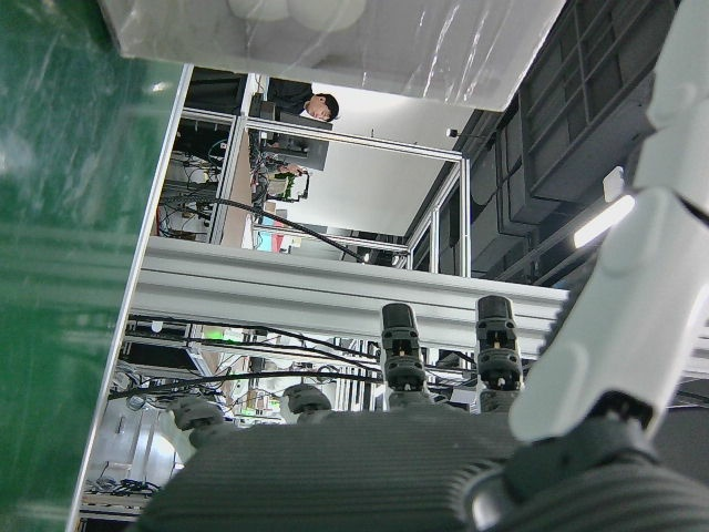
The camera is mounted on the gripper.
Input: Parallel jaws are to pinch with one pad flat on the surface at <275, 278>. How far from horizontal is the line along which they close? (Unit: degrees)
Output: 1
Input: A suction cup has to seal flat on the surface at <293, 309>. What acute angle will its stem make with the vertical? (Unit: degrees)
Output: 89
